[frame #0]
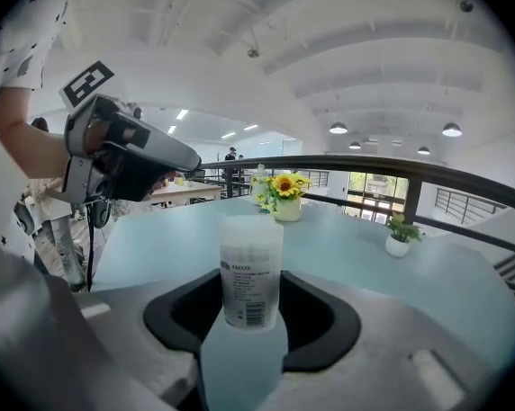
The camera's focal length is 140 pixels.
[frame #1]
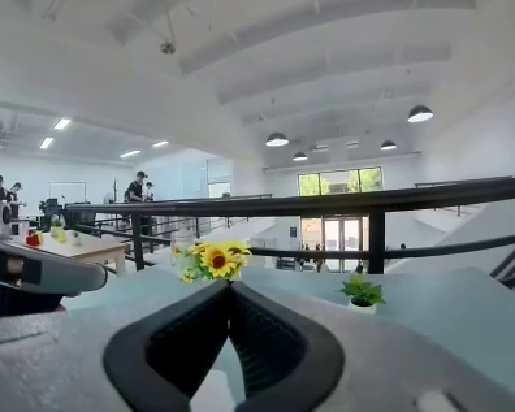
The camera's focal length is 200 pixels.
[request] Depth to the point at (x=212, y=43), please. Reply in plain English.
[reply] The camera's distance to the point at (x=212, y=43) comes out to 111.3 inches.
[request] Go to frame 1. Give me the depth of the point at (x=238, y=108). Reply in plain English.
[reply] The point at (x=238, y=108) lies at roughly 195.4 inches from the camera.
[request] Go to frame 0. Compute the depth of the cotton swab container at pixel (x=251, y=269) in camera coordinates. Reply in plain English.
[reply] The depth of the cotton swab container at pixel (x=251, y=269) is 3.0 inches.
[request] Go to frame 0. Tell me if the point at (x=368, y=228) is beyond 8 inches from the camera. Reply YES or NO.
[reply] YES
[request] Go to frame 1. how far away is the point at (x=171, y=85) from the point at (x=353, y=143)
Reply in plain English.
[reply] From the point at (x=353, y=143) to the point at (x=171, y=85) it is 207.8 inches.
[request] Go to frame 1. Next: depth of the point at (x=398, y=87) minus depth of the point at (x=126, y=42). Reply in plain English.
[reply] From the camera, the point at (x=398, y=87) is more distant than the point at (x=126, y=42) by 71.9 inches.
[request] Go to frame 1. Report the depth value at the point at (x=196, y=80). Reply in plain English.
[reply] The range from the camera to the point at (x=196, y=80) is 148.3 inches.
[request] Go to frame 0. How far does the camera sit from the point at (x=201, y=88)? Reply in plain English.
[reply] The image puts the point at (x=201, y=88) at a depth of 82.0 inches.
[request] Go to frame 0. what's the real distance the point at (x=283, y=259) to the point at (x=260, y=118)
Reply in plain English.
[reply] In the real scene, the point at (x=283, y=259) and the point at (x=260, y=118) are separated by 150.0 inches, point to point.
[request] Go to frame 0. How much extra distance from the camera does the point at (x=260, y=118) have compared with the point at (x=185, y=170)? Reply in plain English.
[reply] The camera's distance to the point at (x=260, y=118) is greater than its distance to the point at (x=185, y=170) by 122.0 inches.
